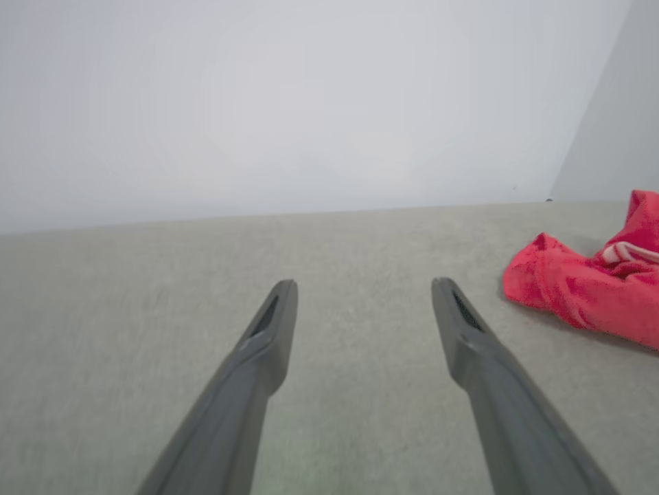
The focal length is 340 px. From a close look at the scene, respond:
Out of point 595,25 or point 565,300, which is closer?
point 565,300

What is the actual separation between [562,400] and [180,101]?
1.586ft

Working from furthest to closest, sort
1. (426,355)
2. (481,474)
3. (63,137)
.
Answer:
(63,137) > (426,355) > (481,474)

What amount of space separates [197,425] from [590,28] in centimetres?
70.0

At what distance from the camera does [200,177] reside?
19.33 inches

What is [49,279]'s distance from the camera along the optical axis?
0.802 ft

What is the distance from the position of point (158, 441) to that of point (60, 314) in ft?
0.374

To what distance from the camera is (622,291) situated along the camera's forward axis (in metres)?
0.199

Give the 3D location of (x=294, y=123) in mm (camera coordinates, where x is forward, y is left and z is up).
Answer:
(474, 48, 172)

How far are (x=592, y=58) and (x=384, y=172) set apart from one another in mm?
398

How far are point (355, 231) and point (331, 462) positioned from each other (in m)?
0.183

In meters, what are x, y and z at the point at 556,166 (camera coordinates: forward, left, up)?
(0.621, -0.451, 0.162)

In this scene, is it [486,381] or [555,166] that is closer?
[486,381]

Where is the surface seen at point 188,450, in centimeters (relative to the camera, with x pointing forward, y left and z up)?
(6.0, 2.4, -3.4)

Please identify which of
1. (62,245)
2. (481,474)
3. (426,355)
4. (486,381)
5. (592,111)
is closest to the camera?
(486,381)

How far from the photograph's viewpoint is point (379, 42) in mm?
433

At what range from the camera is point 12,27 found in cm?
35.5

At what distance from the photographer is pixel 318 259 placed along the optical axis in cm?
26.3

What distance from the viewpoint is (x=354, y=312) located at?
0.725 ft

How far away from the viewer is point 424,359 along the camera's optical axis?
0.638 ft

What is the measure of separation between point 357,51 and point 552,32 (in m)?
0.315

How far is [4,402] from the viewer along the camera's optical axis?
0.568ft

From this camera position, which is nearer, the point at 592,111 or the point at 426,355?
the point at 426,355
